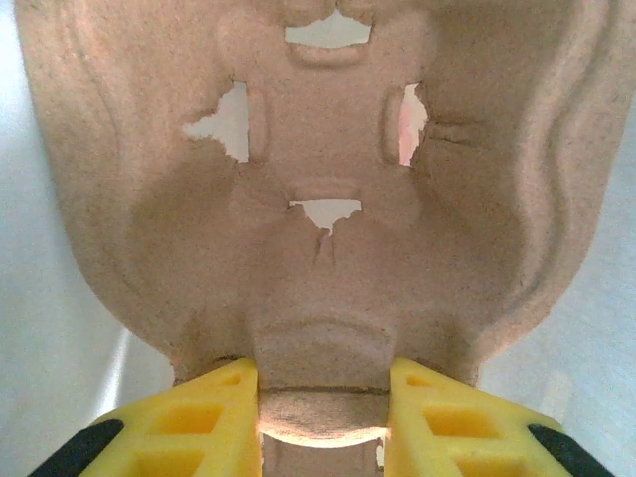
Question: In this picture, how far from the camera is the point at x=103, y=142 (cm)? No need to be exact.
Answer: 7 cm

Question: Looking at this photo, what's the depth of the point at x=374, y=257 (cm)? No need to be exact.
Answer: 10 cm

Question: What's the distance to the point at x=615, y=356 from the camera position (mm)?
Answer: 299 mm

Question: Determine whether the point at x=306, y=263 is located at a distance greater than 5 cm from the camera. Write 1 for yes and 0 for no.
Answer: 1

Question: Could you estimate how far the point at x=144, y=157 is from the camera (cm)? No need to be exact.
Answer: 8 cm

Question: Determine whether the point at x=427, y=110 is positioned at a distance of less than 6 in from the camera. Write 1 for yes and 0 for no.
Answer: 1

